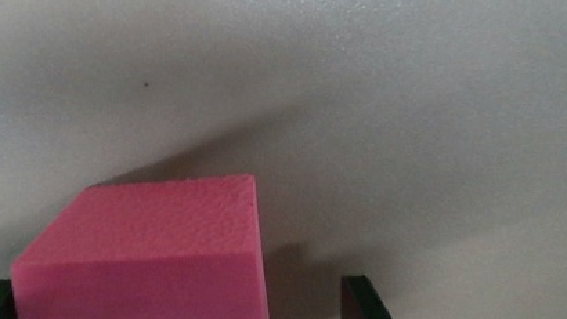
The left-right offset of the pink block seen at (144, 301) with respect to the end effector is 0.007 metres to the left.
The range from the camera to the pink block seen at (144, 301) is 0.125 metres.
